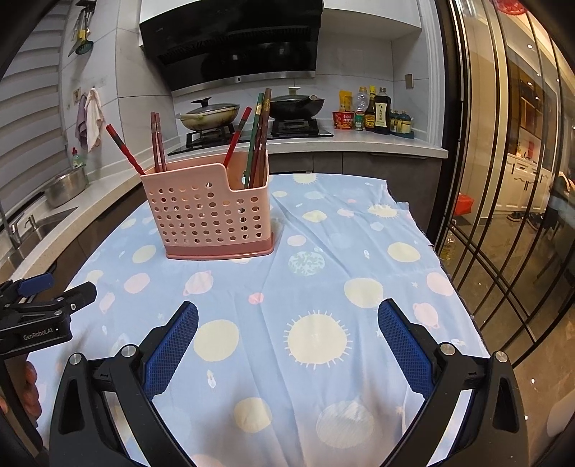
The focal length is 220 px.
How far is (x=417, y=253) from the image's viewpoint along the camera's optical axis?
1.042 ft

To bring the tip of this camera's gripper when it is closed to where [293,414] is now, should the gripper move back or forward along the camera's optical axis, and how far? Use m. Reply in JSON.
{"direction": "forward", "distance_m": 0.020}

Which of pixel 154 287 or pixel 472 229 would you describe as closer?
pixel 154 287

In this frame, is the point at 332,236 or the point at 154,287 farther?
the point at 332,236

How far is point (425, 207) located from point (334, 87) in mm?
896

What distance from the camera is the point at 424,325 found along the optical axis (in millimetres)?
212

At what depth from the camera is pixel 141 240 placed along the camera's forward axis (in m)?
0.385

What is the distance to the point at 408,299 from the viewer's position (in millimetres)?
246

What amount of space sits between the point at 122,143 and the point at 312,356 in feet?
1.148

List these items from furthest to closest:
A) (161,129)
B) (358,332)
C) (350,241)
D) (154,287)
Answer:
(161,129) → (350,241) → (154,287) → (358,332)

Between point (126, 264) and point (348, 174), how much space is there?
2.739 feet

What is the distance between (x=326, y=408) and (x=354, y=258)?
0.213m

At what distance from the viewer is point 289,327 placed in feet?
0.753

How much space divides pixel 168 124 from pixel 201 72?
1.255 feet

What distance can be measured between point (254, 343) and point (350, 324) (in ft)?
0.341

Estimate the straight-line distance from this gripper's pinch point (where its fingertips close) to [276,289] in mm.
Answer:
149

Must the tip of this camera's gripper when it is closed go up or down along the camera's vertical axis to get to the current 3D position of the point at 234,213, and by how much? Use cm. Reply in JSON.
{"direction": "up", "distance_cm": 7.5}

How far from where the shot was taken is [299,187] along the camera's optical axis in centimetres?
54.2

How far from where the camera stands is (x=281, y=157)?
828 mm

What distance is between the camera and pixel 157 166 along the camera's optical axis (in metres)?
0.300

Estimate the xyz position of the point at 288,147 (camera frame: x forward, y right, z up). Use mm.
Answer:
(797, -2, 360)

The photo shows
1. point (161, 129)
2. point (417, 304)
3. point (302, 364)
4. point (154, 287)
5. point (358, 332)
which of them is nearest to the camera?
point (302, 364)

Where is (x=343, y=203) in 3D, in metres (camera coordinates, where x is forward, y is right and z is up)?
(0.466, 0.117, 0.082)

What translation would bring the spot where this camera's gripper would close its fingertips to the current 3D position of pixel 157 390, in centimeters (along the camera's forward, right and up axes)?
(-7.5, -4.7, -1.6)

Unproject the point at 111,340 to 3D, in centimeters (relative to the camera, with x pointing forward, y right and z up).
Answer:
(19.8, -22.9, -12.7)

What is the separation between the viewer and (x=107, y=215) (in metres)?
0.538

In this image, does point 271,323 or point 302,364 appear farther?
point 271,323
